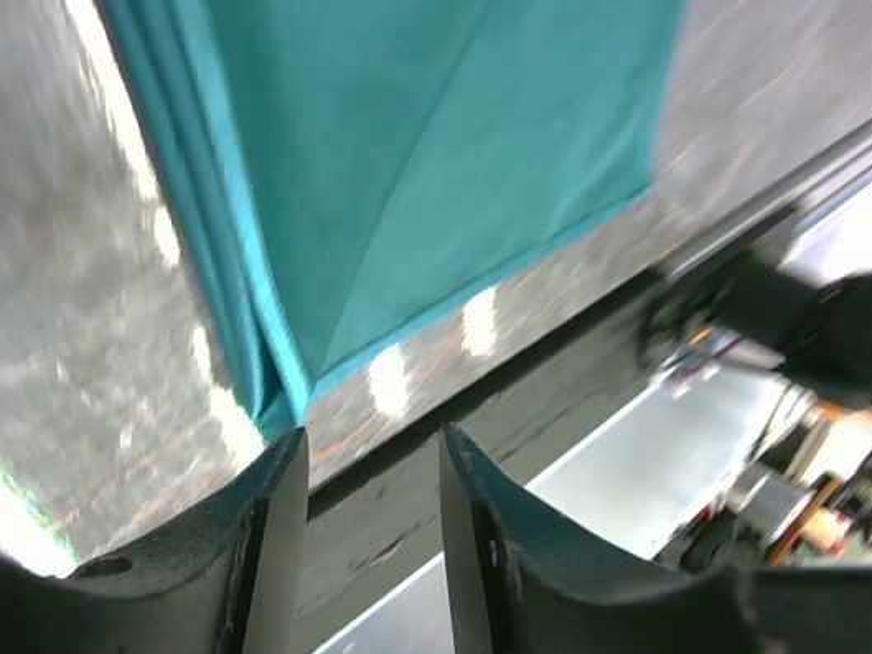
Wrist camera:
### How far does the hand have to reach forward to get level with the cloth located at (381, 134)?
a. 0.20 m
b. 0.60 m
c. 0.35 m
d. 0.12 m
d

